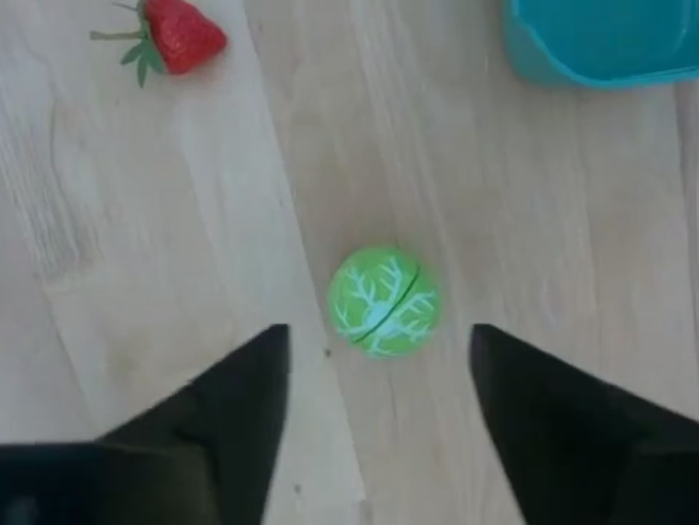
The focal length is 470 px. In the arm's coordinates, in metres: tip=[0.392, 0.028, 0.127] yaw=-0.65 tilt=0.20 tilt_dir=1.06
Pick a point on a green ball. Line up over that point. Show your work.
Green ball: pixel (385, 298)
Where the gripper would land: (372, 279)
Gap right in the picture ≈ 0.005 m
Gap up in the picture ≈ -0.009 m
Picture right, in the arm's axes = (cos(yaw), sin(yaw)) = (cos(-0.65), sin(-0.65)) = (0.796, -0.605)
Picture up, in the arm's axes = (-sin(yaw), cos(yaw)) = (0.605, 0.796)
Move = gap right × picture right + gap up × picture up = 0.005 × (0.796, -0.605) + (-0.009) × (0.605, 0.796) = (-0.001, -0.010) m
New position = tip + move = (0.392, 0.028) + (-0.001, -0.010) = (0.391, 0.018) m
Length of the move = √((-0.001)² + (-0.010)²) = 0.010 m
Already lined up (within 0.02 m)? 0.010 < 0.02, so yes
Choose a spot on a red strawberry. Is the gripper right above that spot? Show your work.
Red strawberry: pixel (181, 37)
Where the gripper would land: (372, 279)
Gap right in the picture ≈ -0.080 m
Gap up in the picture ≈ 0.101 m
Picture right, in the arm's axes = (cos(yaw), sin(yaw)) = (cos(-0.65), sin(-0.65)) = (0.796, -0.605)
Picture up, in the arm's axes = (-sin(yaw), cos(yaw)) = (0.605, 0.796)
Move = gap right × picture right + gap up × picture up = -0.080 × (0.796, -0.605) + 0.101 × (0.605, 0.796) = (-0.003, 0.129) m
New position = tip + move = (0.392, 0.028) + (-0.003, 0.129) = (0.389, 0.157) m
Length of the move = √((-0.003)² + 0.129²) = 0.129 m
Lined up (within 0.02 m)? 0.129 ≥ 0.02, so no
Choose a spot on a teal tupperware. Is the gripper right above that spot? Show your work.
Teal tupperware: pixel (607, 44)
Where the gripper would land: (372, 279)
Gap right in the picture ≈ 0.108 m
Gap up in the picture ≈ 0.103 m
Picture right, in the arm's axes = (cos(yaw), sin(yaw)) = (cos(-0.65), sin(-0.65)) = (0.796, -0.605)
Picture up, in the arm's axes = (-sin(yaw), cos(yaw)) = (0.605, 0.796)
Move = gap right × picture right + gap up × picture up = 0.108 × (0.796, -0.605) + 0.103 × (0.605, 0.796) = (0.148, 0.017) m
New position = tip + move = (0.392, 0.028) + (0.148, 0.017) = (0.540, 0.045) m
Length of the move = √(0.148² + 0.017²) = 0.149 m
Lined up (within 0.02 m)? 0.149 ≥ 0.02, so no
